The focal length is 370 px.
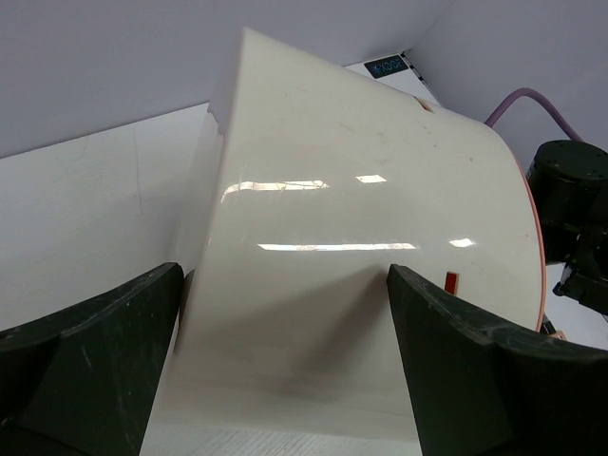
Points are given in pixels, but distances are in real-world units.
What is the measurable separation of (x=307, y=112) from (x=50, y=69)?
0.245 meters

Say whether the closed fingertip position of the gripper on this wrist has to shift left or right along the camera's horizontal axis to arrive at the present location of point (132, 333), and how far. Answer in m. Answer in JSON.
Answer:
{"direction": "left", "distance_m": 0.042}

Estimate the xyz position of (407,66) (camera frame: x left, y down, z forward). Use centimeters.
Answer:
(-20.2, -30.4, 68.1)

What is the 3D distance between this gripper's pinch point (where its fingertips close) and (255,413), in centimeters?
6.2

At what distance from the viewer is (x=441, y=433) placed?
0.095m

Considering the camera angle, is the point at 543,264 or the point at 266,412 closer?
the point at 266,412

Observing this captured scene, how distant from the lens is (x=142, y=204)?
366mm

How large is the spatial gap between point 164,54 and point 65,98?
0.095 meters

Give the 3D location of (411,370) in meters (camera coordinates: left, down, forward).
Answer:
(-0.037, 0.045, 0.120)

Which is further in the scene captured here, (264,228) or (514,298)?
(514,298)

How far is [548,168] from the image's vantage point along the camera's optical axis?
28.9 centimetres

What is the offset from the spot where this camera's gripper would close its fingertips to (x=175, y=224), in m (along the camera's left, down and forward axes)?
(0.116, -0.024, 0.222)

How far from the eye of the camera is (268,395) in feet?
0.495

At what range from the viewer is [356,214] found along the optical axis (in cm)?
14.9

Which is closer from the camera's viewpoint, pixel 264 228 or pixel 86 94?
pixel 264 228

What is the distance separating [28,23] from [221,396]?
272 millimetres

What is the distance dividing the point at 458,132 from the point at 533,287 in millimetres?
87

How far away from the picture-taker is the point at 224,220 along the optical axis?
0.429ft

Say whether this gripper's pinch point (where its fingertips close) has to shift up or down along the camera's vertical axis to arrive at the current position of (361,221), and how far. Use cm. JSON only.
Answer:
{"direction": "up", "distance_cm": 2.1}

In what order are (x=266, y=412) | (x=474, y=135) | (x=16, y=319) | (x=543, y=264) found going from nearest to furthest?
(x=266, y=412)
(x=543, y=264)
(x=474, y=135)
(x=16, y=319)

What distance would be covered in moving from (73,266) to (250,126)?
0.256 metres

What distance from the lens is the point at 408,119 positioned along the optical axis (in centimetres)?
18.5

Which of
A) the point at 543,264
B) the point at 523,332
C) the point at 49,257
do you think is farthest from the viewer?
the point at 49,257

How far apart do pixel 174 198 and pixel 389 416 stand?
0.973 feet

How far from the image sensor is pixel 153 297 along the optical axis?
0.122m

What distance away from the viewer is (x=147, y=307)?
0.117 m

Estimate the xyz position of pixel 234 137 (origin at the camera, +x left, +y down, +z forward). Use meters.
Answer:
(0.024, -0.036, 0.141)
